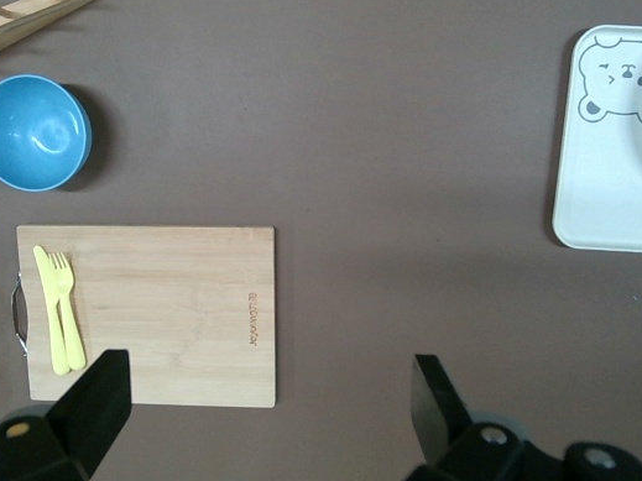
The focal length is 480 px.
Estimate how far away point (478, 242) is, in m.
0.600
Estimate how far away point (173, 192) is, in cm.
60.7
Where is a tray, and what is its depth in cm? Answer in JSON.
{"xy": [624, 197], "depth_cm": 58.0}
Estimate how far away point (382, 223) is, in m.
0.601
